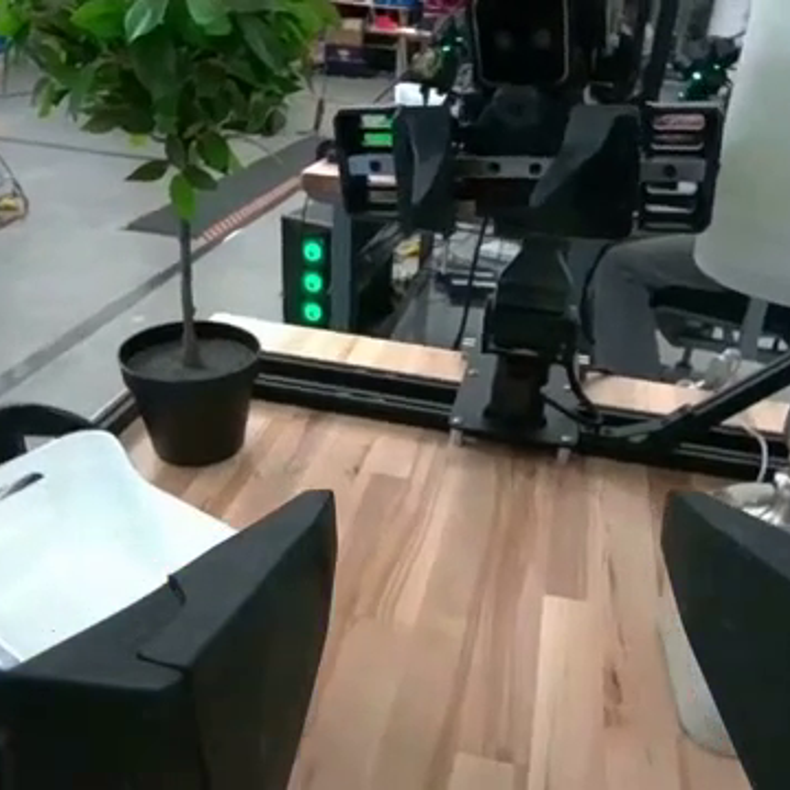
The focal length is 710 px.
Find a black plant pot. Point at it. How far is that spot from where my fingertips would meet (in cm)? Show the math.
Where the fingertips would meet: at (511, 525), depth ≈ 11.0 cm
Black plant pot: at (189, 396), depth ≈ 59.1 cm
Forward = object depth − fingertip depth = 59.1 − 11.0 = 48.1 cm
Right of the fingertips ≈ -22.3 cm
Down from the fingertips ≈ -2.4 cm
Distance = √(forward² + right² + down²) = √(48.1² + (-22.3)² + (-2.4)²) = 53.1 cm
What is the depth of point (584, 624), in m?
0.53
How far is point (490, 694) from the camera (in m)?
0.46
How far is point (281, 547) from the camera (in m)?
0.08
